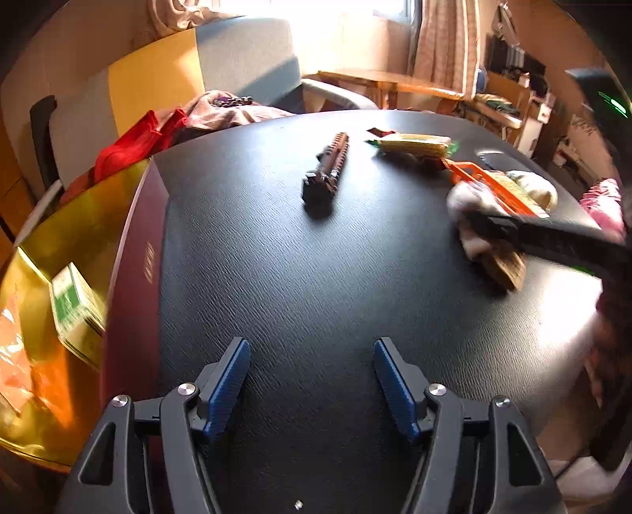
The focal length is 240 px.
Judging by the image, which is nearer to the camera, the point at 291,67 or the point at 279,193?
the point at 279,193

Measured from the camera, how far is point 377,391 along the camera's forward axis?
11.5 centimetres

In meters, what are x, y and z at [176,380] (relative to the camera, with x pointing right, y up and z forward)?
(-0.079, -0.061, 0.119)

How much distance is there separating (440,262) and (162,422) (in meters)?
0.191

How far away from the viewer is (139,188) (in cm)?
15.0

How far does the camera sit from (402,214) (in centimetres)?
20.0

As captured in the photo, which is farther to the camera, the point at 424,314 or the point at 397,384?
the point at 424,314

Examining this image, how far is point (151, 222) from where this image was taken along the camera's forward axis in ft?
0.547

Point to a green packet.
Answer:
[75, 303]

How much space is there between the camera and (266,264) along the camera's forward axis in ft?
0.559

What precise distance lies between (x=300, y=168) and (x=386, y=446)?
0.266m

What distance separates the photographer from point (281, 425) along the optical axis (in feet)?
0.348

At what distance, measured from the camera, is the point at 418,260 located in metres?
0.168

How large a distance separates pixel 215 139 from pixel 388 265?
0.363 meters

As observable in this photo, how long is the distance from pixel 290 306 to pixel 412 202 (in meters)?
0.155

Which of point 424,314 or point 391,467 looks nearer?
point 391,467

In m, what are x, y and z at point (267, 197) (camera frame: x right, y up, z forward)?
(-0.041, 0.075, 0.221)

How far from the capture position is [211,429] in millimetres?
65
